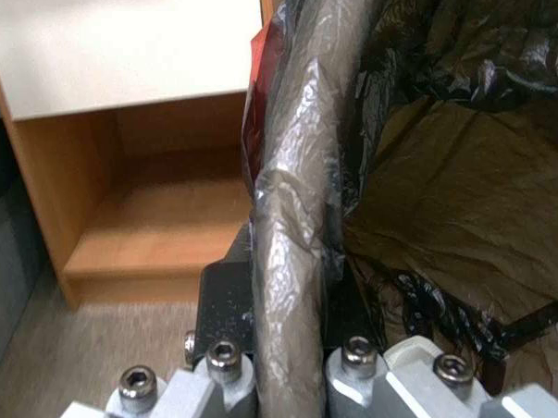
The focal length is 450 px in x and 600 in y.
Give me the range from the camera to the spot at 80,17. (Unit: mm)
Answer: 531 mm.
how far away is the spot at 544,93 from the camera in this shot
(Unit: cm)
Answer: 20.0 cm.
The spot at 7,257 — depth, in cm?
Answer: 67.6 cm.
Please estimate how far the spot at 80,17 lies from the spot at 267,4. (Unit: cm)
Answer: 22.9 cm.
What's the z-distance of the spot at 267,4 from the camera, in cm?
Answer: 52.1 cm.
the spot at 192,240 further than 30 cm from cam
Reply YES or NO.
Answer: YES.
